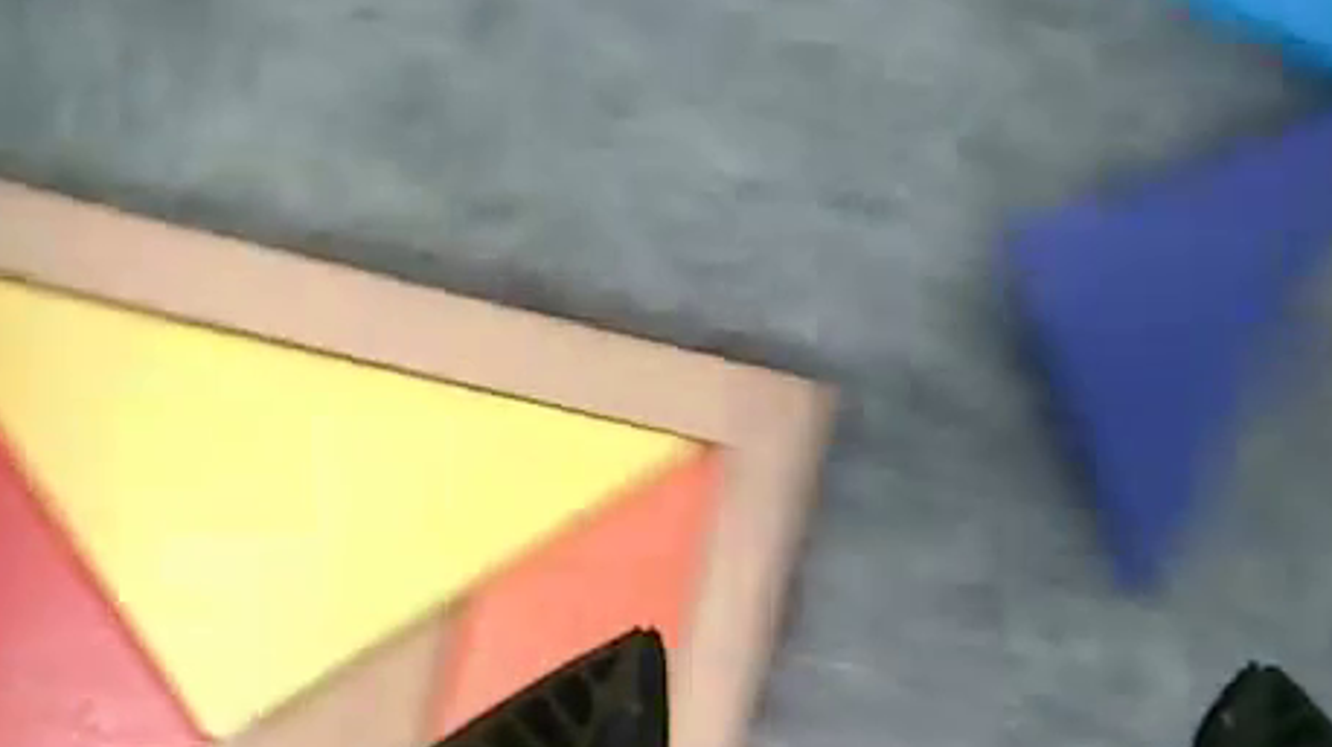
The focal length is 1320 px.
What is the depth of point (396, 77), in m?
0.168
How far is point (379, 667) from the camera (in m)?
0.167
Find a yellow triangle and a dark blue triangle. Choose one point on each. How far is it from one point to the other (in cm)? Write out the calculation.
Yellow triangle: pixel (274, 504), depth ≈ 16.4 cm
Dark blue triangle: pixel (1153, 295), depth ≈ 16.1 cm
Difference across the image ≈ 11.1 cm
Depth difference = 16.4 − 16.1 = 0.3 cm
Straight-line distance = √(difference across the image² + depth difference²) = √(11.1² + 0.3²) = 11.1 cm
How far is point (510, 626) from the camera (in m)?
0.167
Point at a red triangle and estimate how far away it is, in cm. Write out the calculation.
Location: (618, 571)
Edge pixels: (436, 696), (705, 539)
Size in pixels = √((705 − 436)² + (696 − 539)²) = 311 px
True size ≈ 4.0 cm
Distance = focal length × true size / size in pixels = 1320 × 4.0 / 311 = 17.0 cm
